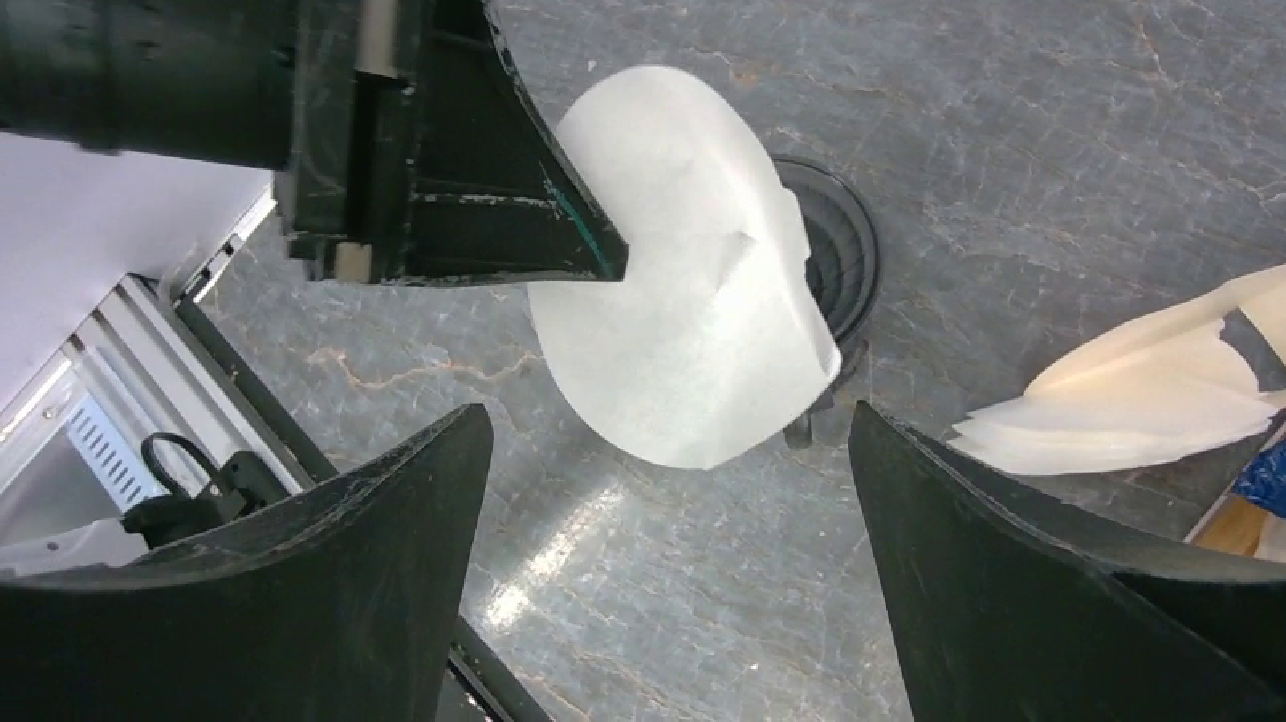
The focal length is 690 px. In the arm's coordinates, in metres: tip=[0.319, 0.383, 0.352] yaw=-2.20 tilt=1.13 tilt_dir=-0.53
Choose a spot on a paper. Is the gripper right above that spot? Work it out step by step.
Paper: at (692, 356)
Going straight down, the gripper lands at: (714, 445)
Error right in the picture ≈ -0.006 m
Error up in the picture ≈ 0.027 m
Picture right, in the arm's axes = (cos(yaw), sin(yaw)) = (cos(-2.20), sin(-2.20)) = (-0.589, -0.808)
Picture up, in the arm's axes = (-sin(yaw), cos(yaw)) = (0.808, -0.589)
Move = error right × picture right + error up × picture up = -0.006 × (-0.589, -0.808) + 0.027 × (0.808, -0.589) = (0.025, -0.011) m
Goal = tip + move = (0.319, 0.383) + (0.025, -0.011) = (0.344, 0.372) m
Length of the move = √(0.025² + (-0.011)²) = 0.027 m
Lined up (within 0.02 m)? 0.027 ≥ 0.02, so no
